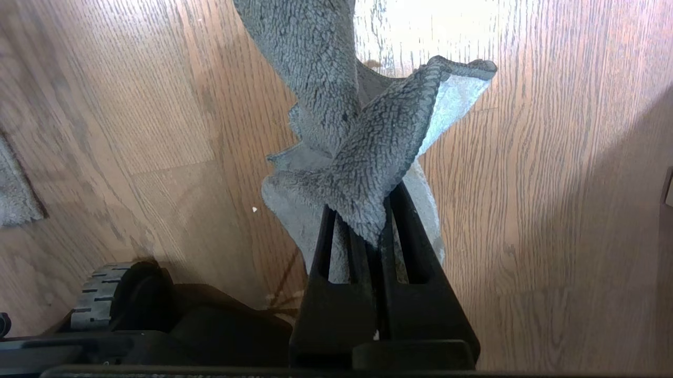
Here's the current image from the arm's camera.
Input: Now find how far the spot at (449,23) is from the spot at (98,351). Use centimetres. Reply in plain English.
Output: In the real scene, the spot at (98,351) and the spot at (449,23) are separated by 53.5 cm, point to point.
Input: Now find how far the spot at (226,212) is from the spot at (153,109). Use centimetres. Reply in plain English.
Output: In the real scene, the spot at (153,109) and the spot at (226,212) are separated by 16.8 cm, point to point.
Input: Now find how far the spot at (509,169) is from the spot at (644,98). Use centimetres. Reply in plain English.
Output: In the real scene, the spot at (644,98) and the spot at (509,169) are separated by 18.4 cm, point to point.
